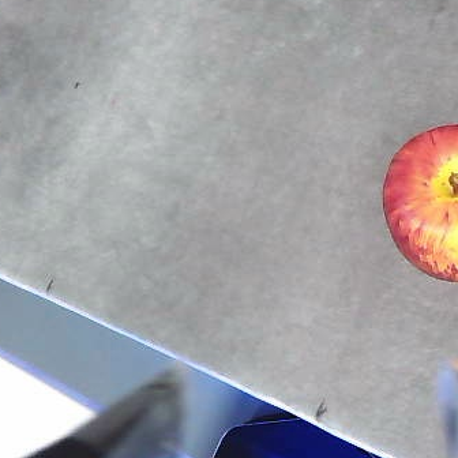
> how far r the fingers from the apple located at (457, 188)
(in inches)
6.7
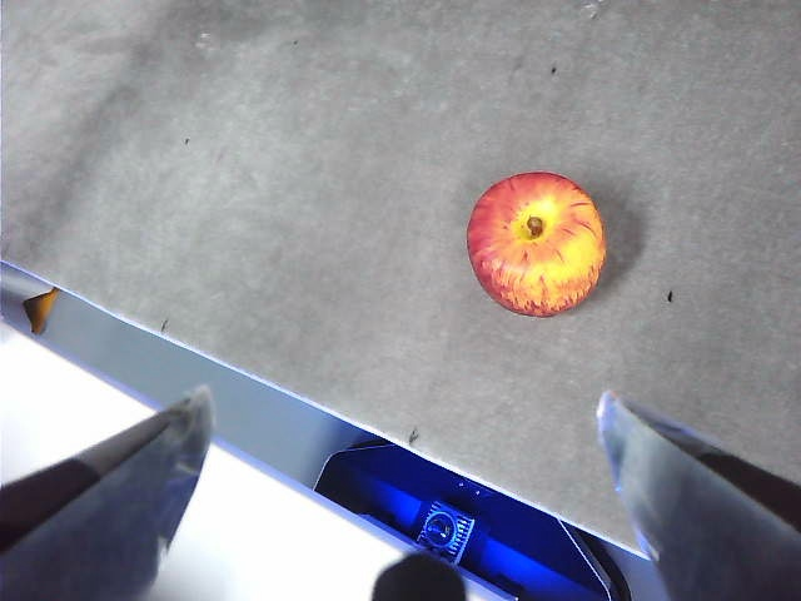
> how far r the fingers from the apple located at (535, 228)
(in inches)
6.7
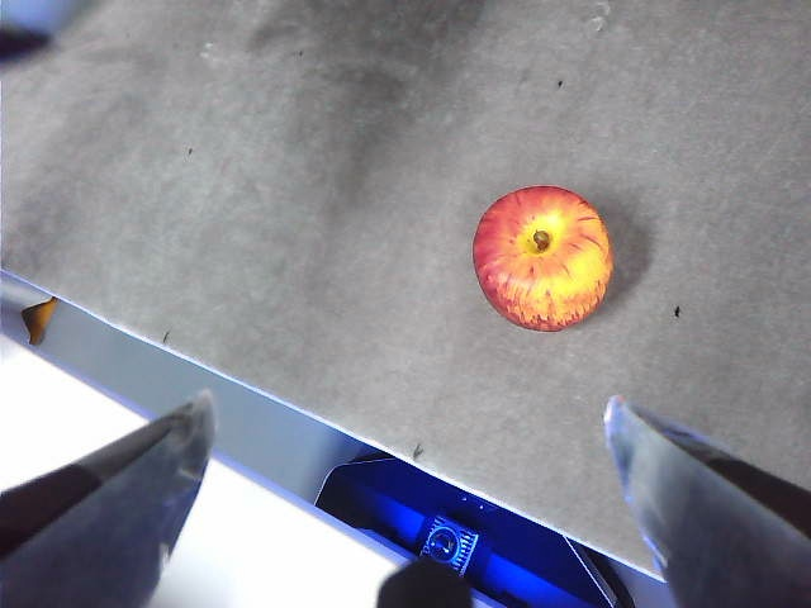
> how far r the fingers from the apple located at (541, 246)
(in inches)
6.7
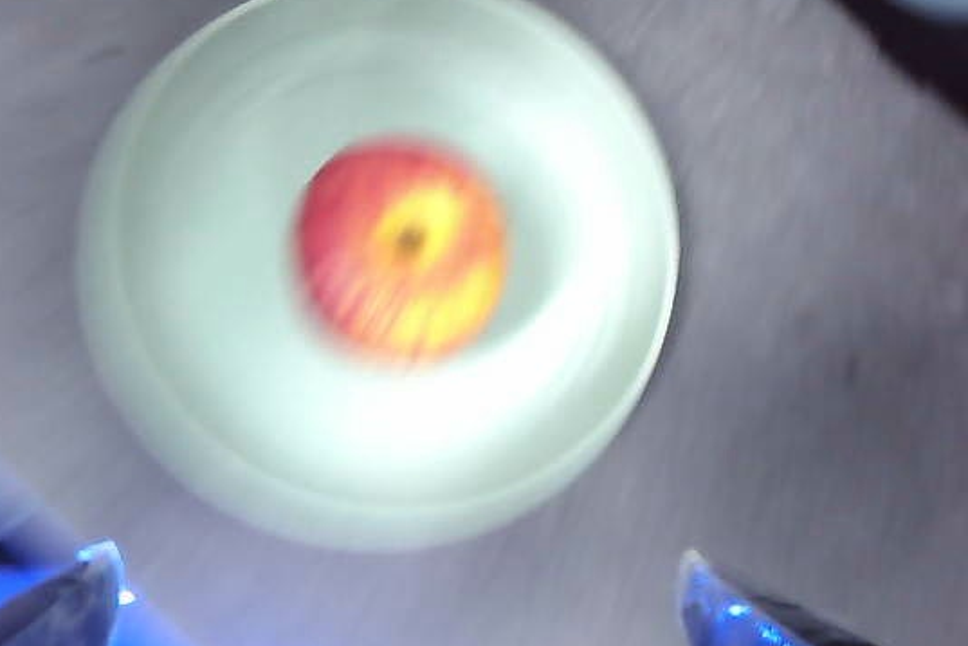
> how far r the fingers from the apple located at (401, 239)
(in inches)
5.3
